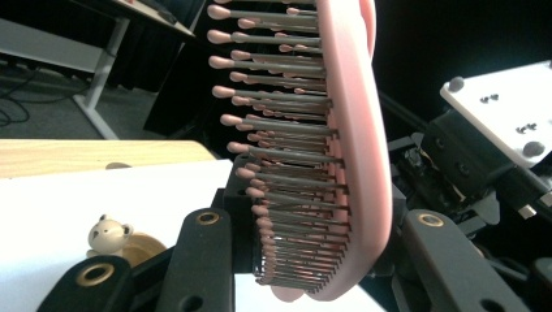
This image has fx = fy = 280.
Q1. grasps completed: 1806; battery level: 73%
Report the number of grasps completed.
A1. 1806 grasps

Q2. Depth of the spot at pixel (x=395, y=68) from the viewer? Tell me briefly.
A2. I'd estimate 1.165 m.

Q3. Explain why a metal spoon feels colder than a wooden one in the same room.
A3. Metal conducts heat away from your hand faster than wood does, so it feels colder.

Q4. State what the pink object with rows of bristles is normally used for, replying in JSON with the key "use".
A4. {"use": "brushing and detangling hair"}

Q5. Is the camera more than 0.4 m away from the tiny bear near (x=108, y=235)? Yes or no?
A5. no

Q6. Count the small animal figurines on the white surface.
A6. Just one

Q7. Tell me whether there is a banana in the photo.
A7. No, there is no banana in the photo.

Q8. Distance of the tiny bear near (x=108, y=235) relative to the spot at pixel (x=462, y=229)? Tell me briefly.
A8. approx 0.234 m

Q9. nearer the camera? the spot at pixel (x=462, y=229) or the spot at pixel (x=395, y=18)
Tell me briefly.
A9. The spot at pixel (x=462, y=229) is nearer.

